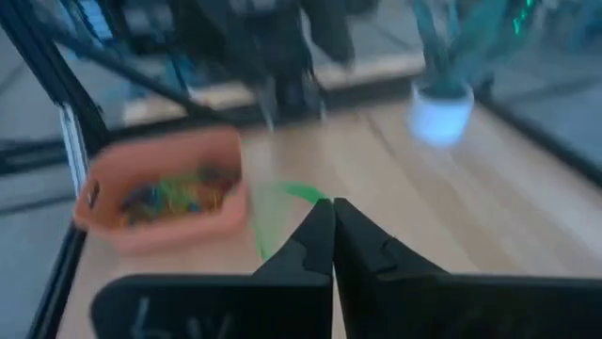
How far is the surface at <403, 208> from me, looking through this camera (inches)? Roughly is fine.
=> 17 inches
Of the two, the surface at <398, 208> and the surface at <487, 153>, which one is farther back?
=> the surface at <487, 153>
What is the distance between the camera and the surface at <39, 315> (inches)? Roughly is fine.
=> 13 inches
For the log: distance between the surface at <398, 208> and the surface at <485, 152> (inches)? Roughly is fine.
=> 8 inches
Give me the range from the camera to the surface at <165, 122>. Answer in inches. Roughly is fine.
=> 23 inches
Tell me how far into the scene the surface at <96, 77> sits, measured from the camera. Answer in inches. Roughly is fine.
=> 19 inches
